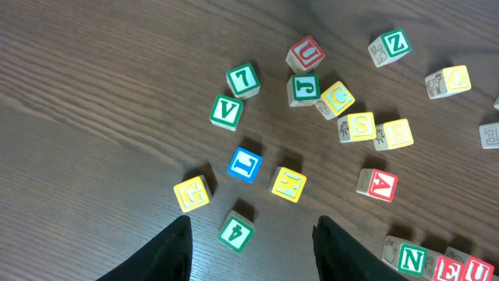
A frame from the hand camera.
How far should the jaws open to grab the yellow cube at (192, 193)?
Roughly 3.3 cm.
Give me the depth of the red-faced cube at (376, 183).
Roughly 27.7 cm.
